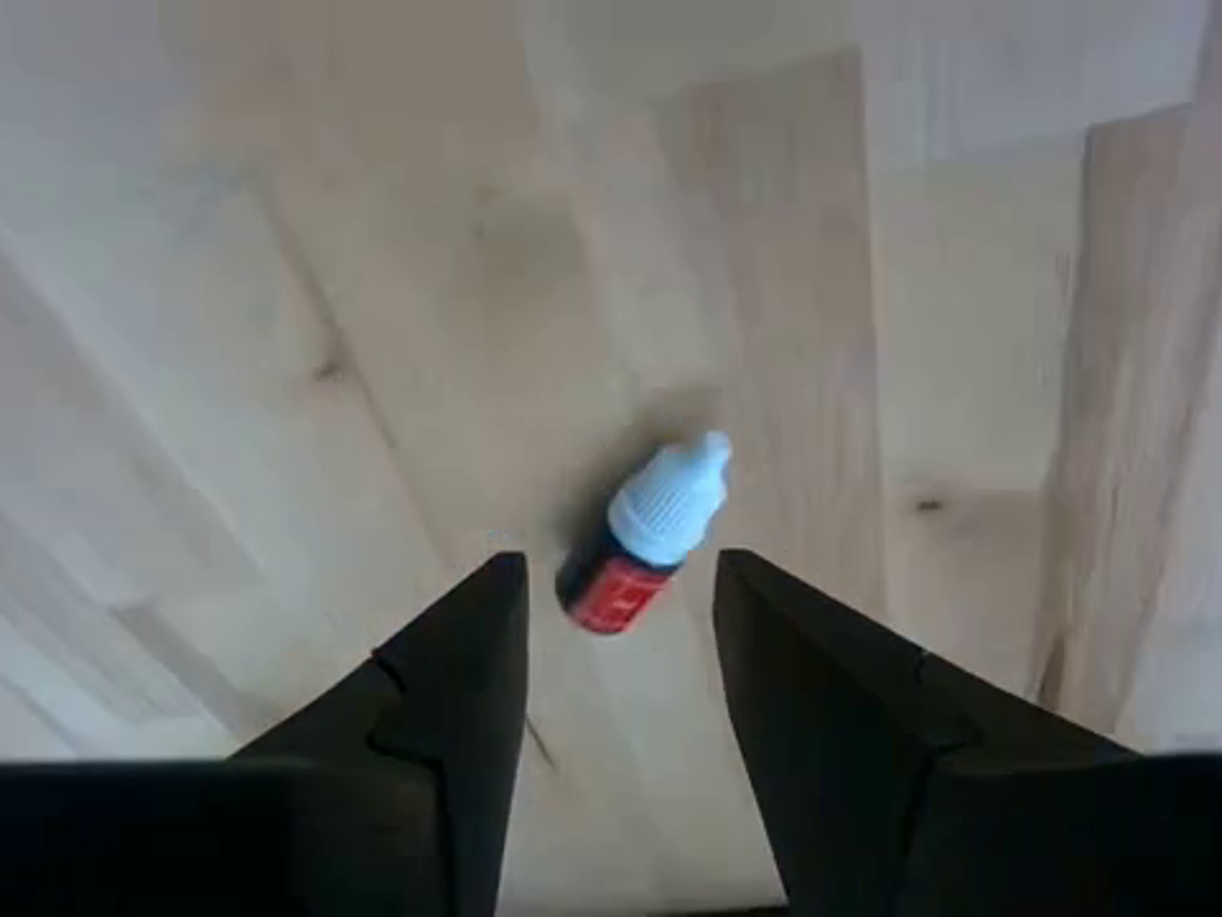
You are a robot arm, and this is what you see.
width across the small bottle:
17 millimeters.
estimated width of the white cap:
15 millimeters.
camera range to the small bottle:
158 millimeters.
true length of the white cap:
26 millimeters.
